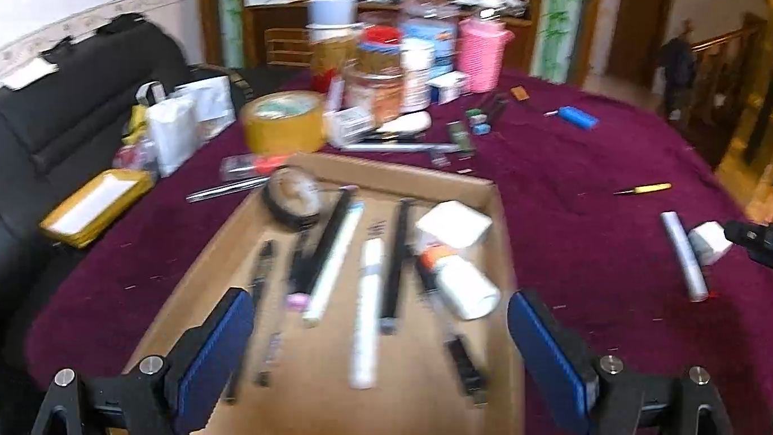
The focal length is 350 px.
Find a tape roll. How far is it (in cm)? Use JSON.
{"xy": [284, 122], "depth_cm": 39.0}
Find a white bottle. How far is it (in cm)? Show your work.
Location: (466, 287)
Edges: (442, 297), (473, 265)
Apparent size = sqrt((473 - 442)^2 + (297 - 265)^2) = 45 px
Actual size: about 3.2 cm
Depth = focal length * actual size / apparent size = 350 * 3.2 / 45 = 24.9 cm
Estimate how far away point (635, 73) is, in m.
3.794
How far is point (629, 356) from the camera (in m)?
0.201
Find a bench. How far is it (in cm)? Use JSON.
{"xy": [582, 175], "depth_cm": 41.8}
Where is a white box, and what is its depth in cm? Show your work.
Location: (455, 225)
Edges: (418, 220), (484, 233)
Apparent size = sqrt((484 - 418)^2 + (233 - 220)^2) = 67 px
Actual size: about 5.7 cm
Depth = focal length * actual size / apparent size = 350 * 5.7 / 67 = 29.8 cm
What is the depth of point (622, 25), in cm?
352.5
